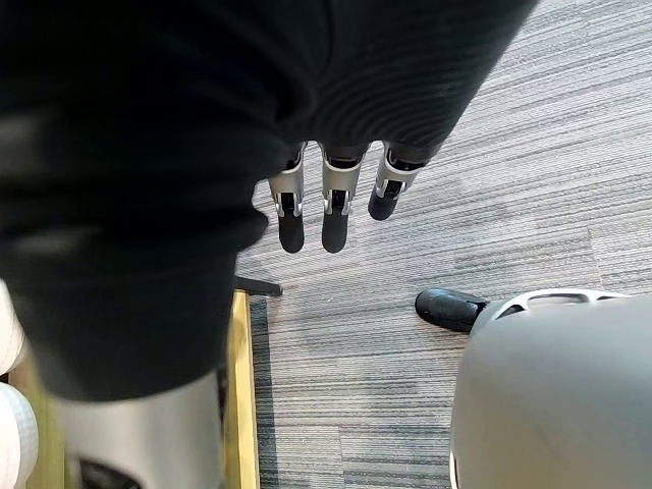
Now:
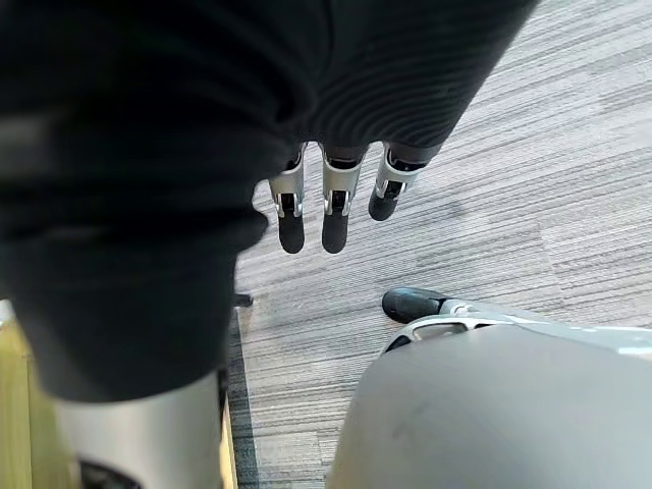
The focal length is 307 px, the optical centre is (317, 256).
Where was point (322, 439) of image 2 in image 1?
[344, 435]
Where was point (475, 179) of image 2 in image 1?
[524, 182]
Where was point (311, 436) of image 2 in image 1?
[332, 431]
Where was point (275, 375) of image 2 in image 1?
[300, 367]
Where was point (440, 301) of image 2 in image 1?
[479, 304]
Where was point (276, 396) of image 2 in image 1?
[300, 388]
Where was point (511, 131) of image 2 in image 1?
[566, 134]
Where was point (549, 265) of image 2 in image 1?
[598, 276]
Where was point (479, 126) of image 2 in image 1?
[531, 127]
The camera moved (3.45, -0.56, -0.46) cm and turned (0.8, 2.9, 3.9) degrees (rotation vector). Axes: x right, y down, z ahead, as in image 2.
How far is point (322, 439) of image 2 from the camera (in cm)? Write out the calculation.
In image 1: (344, 435)
Lens distortion: small
Without the rotation = (344, 435) rotated by (-0.8, -2.9, -3.9) degrees = (341, 438)
Disparity in x = 341 − 322 = 19 px
Pixels from centre = 341 − 317 = 24 px
Depth = (focal length × move right − pixels from centre × move ahead) ÷ disparity = (307 × 3.45 − 24 × (-0.46)) ÷ 19 = (1059.15 − (-11.04)) ÷ 19 = 1070.19 ÷ 19 = 56.3 cm
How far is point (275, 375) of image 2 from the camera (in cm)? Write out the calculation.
In image 1: (300, 367)
Lens distortion: small
Without the rotation = (300, 367) rotated by (-0.8, -2.9, -3.9) degrees = (292, 374)
Disparity in x = 292 − 275 = 17 px
Pixels from centre = 292 − 317 = -25 px
Depth = (focal length × move right − pixels from centre × move ahead) ÷ disparity = (307 × 3.45 − (-25) × (-0.46)) ÷ 17 = (1059.15 − 11.5) ÷ 17 = 1047.65 ÷ 17 = 61.6 cm
